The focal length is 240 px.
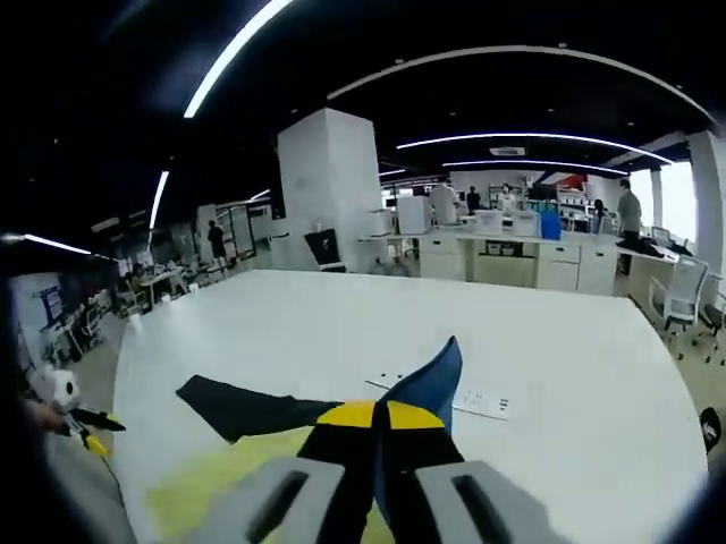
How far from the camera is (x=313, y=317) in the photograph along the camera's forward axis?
74.5 cm

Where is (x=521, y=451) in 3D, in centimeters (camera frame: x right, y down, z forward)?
(19.8, 22.3, 22.3)

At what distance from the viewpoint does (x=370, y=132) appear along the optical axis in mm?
2943

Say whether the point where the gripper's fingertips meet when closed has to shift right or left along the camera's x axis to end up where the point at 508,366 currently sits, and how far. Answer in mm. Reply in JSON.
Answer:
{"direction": "right", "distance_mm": 250}

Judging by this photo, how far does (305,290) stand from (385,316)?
494mm

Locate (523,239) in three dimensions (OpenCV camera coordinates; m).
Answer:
(1.265, -0.414, 1.741)

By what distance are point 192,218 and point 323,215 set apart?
4407 mm

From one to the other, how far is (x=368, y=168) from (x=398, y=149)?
7.962ft

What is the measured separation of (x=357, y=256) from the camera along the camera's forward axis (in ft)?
9.569

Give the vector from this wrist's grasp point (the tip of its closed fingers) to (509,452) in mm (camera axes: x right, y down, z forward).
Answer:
(170, 168, 100)

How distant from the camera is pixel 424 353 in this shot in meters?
0.499

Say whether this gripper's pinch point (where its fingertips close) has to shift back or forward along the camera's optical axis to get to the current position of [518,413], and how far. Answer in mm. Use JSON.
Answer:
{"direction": "forward", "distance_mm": 162}

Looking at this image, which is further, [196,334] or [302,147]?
[302,147]

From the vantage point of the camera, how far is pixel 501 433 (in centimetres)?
26.3

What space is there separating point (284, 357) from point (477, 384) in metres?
0.434

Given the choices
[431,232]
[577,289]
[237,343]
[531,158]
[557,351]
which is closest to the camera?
[557,351]

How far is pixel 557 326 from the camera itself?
0.486 m

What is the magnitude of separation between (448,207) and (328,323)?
11.998 ft

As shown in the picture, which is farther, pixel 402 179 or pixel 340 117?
pixel 402 179

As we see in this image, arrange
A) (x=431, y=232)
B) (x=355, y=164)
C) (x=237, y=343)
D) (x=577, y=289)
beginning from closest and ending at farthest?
(x=237, y=343), (x=577, y=289), (x=431, y=232), (x=355, y=164)

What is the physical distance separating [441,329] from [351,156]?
110.25 inches

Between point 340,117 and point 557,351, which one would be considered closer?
point 557,351

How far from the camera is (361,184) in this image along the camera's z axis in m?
2.890

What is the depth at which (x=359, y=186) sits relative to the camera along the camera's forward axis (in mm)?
2865

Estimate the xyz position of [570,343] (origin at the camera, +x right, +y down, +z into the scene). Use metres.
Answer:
(0.449, 0.130, 0.408)

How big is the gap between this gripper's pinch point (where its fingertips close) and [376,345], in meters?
0.435

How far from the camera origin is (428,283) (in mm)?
934
